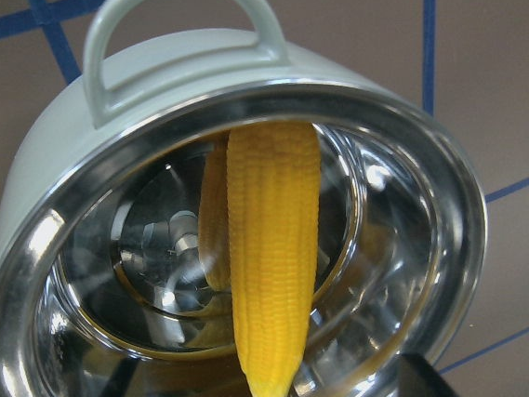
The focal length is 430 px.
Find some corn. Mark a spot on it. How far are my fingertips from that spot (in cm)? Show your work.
Where the fingertips would meet: pixel (267, 367), depth ≈ 16.0 cm
Corn: pixel (273, 157), depth ≈ 19.0 cm
Ahead = object depth − fingertip depth = 19.0 − 16.0 = 3.0 cm
Right of the fingertips ≈ 0.5 cm
Down from the fingertips ≈ -8.2 cm
Straight-line distance = √(ahead² + right² + down²) = √(3.0² + 0.5² + (-8.2)²) = 8.7 cm
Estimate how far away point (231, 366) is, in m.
0.304
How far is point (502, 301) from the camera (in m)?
0.481
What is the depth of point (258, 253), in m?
0.215
